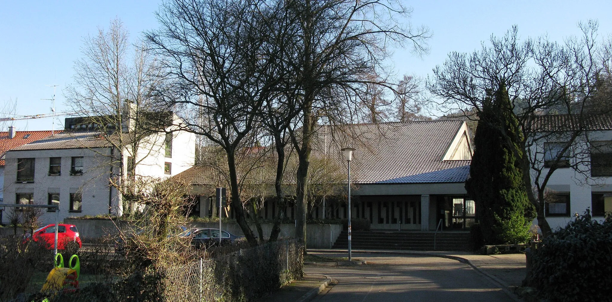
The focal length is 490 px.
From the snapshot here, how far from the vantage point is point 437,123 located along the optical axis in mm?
43344

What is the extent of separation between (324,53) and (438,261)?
13849 millimetres

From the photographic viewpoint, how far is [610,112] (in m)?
14.1

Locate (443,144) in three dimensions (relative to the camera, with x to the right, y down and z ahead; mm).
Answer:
(10638, -497, 38250)

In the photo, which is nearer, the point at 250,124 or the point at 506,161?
the point at 250,124

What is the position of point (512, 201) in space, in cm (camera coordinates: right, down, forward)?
(973, 238, 2334)

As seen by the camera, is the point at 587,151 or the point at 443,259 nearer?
the point at 587,151

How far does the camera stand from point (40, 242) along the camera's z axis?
1085cm

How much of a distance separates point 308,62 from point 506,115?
319 inches

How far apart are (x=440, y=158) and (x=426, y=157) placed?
1.04 m

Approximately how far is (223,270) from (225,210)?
2568 centimetres

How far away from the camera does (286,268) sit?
43.2 feet

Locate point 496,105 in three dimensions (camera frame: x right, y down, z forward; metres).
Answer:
(5.86, -1.39, 15.19)

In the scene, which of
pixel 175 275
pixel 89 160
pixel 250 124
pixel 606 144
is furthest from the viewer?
pixel 89 160

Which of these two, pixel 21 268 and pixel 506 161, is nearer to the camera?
pixel 21 268

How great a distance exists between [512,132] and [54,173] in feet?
114

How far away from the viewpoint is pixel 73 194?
3912 cm

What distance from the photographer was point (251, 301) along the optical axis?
33.4 feet

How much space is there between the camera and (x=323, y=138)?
20234 mm

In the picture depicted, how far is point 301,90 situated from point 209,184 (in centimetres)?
2395

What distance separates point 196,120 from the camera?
12453 millimetres

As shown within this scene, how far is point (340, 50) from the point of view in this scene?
11.7 m

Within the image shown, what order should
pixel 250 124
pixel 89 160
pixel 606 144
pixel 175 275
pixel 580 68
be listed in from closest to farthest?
1. pixel 175 275
2. pixel 250 124
3. pixel 580 68
4. pixel 606 144
5. pixel 89 160
